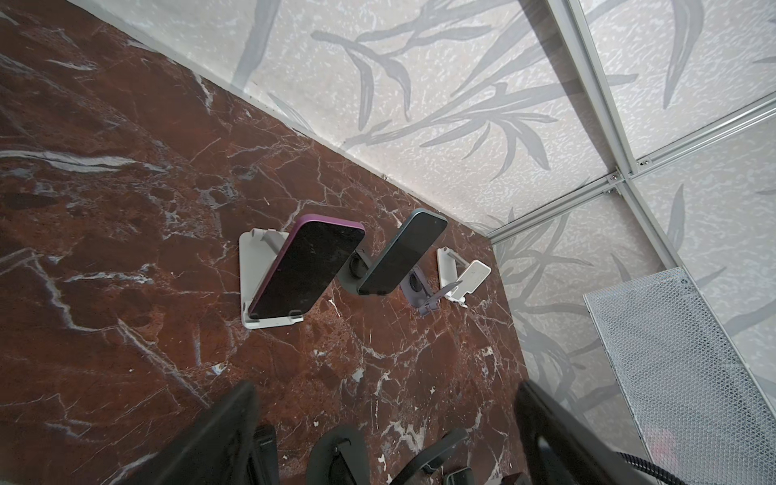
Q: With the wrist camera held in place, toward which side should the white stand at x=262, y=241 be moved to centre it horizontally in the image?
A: right
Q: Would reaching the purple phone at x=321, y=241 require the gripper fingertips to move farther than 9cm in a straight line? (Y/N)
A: Y
